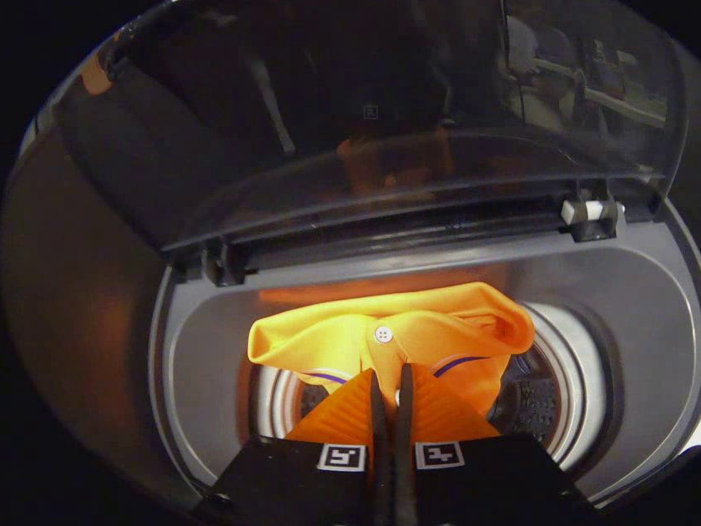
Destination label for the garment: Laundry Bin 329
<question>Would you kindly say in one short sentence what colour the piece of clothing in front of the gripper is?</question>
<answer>The piece of clothing is yellow-orange.</answer>
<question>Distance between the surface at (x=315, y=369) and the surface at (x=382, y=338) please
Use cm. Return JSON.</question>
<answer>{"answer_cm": 4.9}</answer>
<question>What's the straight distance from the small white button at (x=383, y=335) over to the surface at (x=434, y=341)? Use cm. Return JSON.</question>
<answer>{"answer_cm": 2.7}</answer>
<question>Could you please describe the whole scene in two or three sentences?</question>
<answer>A gripper with orange fingers and black-and-white markers is at a yellow-orange collared garment over the open top of what looks like a washing machine. The machine has a grey surround, a shiny metal drum below and a dark see-through lid raised behind the garment. Blurry shapes of the room can be seen in or through the lid.</answer>
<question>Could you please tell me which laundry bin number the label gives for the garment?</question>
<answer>The label gives Laundry Bin 329.</answer>
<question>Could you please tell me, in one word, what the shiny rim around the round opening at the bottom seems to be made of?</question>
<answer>Metal</answer>
